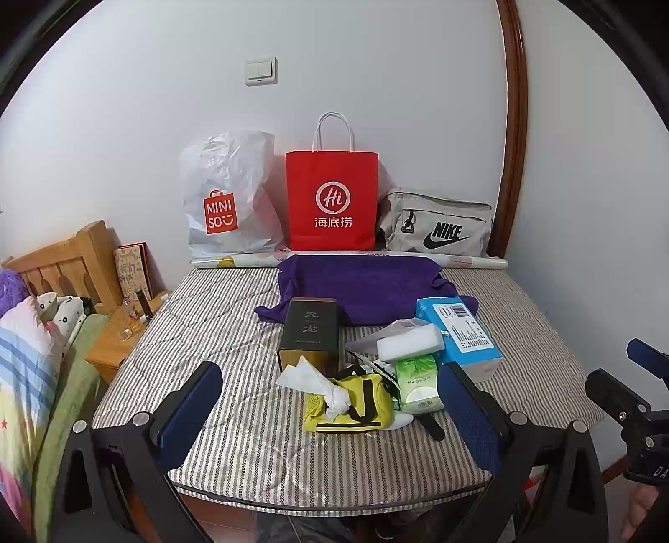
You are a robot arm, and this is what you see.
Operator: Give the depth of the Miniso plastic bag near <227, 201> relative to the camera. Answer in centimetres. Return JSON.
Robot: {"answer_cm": 54.1}
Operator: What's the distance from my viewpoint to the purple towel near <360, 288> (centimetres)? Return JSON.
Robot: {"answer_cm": 54.5}
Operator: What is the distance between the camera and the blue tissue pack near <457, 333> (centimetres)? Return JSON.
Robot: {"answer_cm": 34.3}
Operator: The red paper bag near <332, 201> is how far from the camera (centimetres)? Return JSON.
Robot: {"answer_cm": 61.6}
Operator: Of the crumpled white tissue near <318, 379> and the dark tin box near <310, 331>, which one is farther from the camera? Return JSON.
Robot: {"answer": "dark tin box"}
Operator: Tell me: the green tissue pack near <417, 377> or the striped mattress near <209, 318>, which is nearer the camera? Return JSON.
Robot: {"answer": "green tissue pack"}
